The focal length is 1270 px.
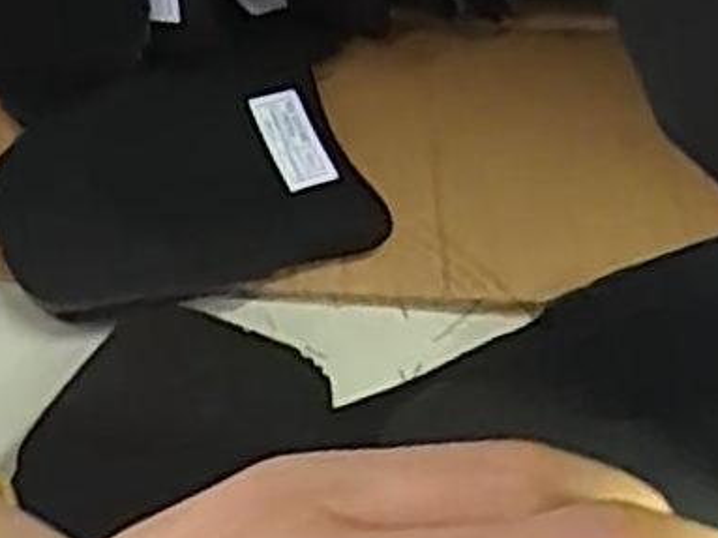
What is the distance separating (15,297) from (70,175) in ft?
0.161

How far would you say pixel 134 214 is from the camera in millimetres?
441

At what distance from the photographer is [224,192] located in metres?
0.450

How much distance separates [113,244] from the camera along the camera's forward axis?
43.6 cm

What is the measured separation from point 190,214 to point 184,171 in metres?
0.017

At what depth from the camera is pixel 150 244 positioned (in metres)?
0.438

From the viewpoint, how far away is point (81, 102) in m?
0.457

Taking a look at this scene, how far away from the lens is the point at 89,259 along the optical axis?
43.3 centimetres

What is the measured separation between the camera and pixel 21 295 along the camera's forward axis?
0.452m

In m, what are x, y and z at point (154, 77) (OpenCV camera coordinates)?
(-0.076, -0.071, 0.464)

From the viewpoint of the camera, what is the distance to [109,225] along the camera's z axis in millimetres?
438

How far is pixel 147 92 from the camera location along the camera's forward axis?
46.0 centimetres

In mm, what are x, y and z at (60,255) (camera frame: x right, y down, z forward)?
(-103, -5, 432)

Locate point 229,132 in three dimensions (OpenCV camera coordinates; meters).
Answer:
(-0.047, -0.050, 0.460)
